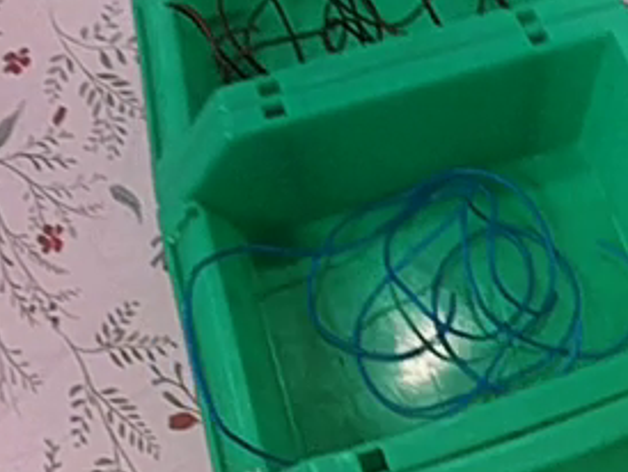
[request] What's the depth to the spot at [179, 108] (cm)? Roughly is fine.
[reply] 30
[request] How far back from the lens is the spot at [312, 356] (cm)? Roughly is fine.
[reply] 29
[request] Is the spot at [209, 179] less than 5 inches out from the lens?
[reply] No
